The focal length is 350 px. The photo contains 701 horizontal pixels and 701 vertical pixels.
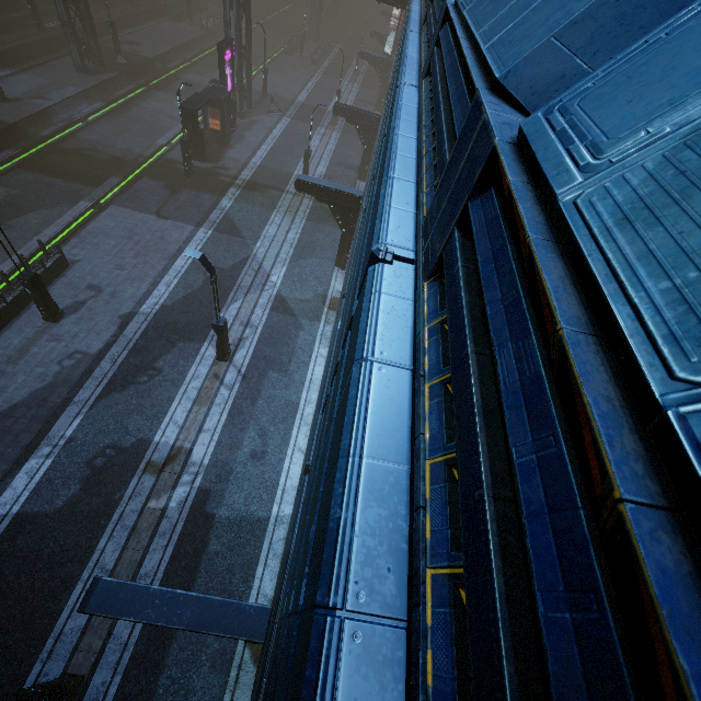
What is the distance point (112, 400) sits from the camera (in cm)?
1398

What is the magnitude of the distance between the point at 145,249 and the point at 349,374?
21111 millimetres

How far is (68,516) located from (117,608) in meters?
6.75

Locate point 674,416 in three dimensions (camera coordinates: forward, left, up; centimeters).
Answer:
(77, -71, -14)

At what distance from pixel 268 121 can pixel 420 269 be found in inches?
1482

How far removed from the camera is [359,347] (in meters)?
2.68

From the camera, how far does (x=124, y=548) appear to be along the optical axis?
36.8 ft

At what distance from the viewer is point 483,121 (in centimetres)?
231

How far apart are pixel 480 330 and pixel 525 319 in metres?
0.43

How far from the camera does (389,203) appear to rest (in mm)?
4020

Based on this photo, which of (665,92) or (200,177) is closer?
(665,92)

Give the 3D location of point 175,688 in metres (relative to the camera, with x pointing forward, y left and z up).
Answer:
(9.55, 4.76, -9.21)

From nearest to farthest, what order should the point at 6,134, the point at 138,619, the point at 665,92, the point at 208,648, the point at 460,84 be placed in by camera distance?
the point at 665,92 < the point at 460,84 < the point at 138,619 < the point at 208,648 < the point at 6,134

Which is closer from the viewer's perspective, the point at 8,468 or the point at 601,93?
the point at 601,93

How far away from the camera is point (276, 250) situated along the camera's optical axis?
21.8 m

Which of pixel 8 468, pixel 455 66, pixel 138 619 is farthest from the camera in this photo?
pixel 8 468

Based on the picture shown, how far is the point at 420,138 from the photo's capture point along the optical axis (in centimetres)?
514

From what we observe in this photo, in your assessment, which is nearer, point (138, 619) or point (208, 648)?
point (138, 619)

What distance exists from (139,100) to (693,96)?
43878mm

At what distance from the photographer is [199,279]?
18.9m

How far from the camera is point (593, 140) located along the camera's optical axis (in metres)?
1.46

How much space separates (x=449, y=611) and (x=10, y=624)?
1432cm

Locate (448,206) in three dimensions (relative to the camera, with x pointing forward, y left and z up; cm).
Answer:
(268, -75, 110)
